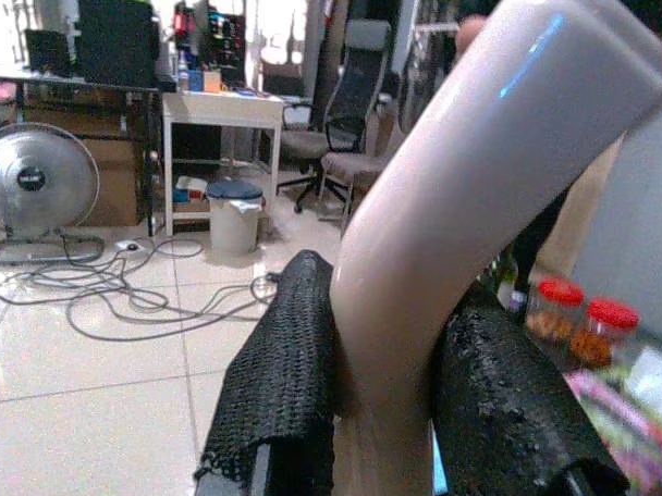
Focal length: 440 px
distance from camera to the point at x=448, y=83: 2.8 in.
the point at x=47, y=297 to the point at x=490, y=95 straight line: 70.2 in.
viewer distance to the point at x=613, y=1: 2.5 in.
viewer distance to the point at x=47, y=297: 60.2 in.
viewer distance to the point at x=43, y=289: 61.7 in.
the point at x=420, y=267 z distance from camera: 2.6 in.
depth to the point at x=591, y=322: 34.3 in.
